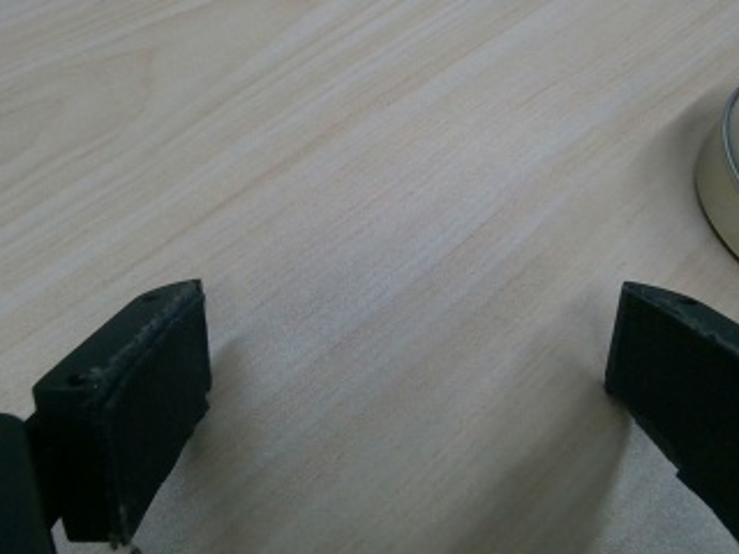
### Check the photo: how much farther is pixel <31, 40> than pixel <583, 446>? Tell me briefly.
Compared with pixel <583, 446>, pixel <31, 40> is farther from the lens by 5.5 cm.

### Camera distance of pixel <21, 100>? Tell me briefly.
From where the picture was taken, pixel <21, 100> is about 14.1 cm away.

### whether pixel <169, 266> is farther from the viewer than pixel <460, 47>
No

